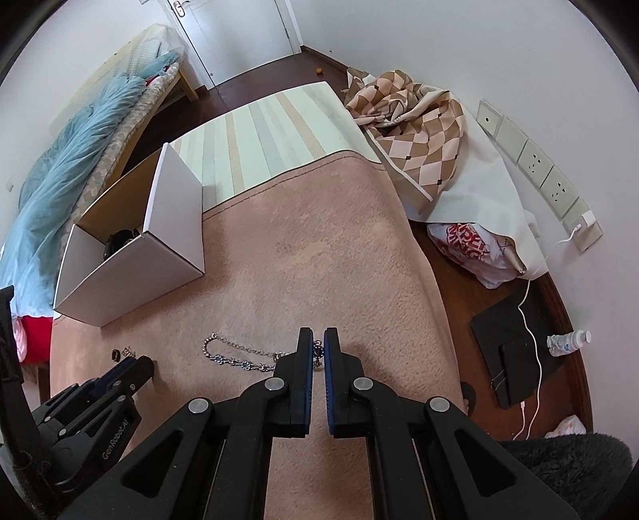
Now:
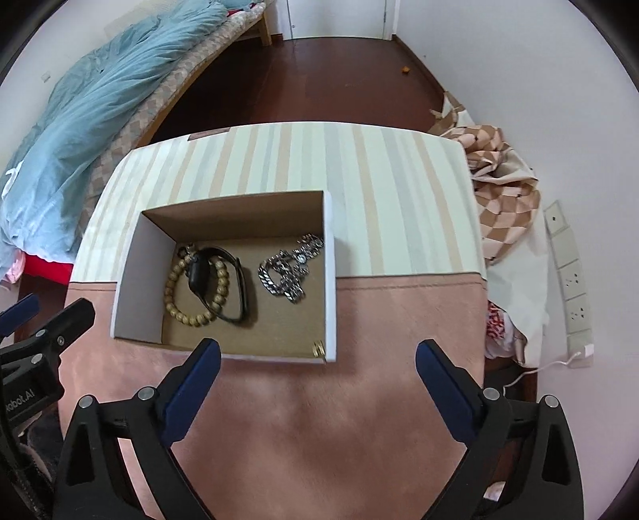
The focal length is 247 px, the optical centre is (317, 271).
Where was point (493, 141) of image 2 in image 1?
[396, 82]
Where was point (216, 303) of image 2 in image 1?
hidden
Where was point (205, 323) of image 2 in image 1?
hidden
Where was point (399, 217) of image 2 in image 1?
[257, 148]
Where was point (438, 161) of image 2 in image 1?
[297, 99]
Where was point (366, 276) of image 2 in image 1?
[230, 198]
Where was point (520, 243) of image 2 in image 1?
[465, 158]
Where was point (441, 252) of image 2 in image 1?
[299, 150]
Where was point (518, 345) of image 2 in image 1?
[509, 253]
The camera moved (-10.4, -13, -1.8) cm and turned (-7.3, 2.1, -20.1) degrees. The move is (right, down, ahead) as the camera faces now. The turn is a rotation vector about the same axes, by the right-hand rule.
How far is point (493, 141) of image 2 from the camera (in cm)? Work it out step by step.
Same point in image 1: (396, 82)
Lens distortion: too large to triangulate
Depth: about 48.6 cm
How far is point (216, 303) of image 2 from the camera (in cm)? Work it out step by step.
Same point in image 1: hidden, so can't triangulate
Depth: about 21.5 cm
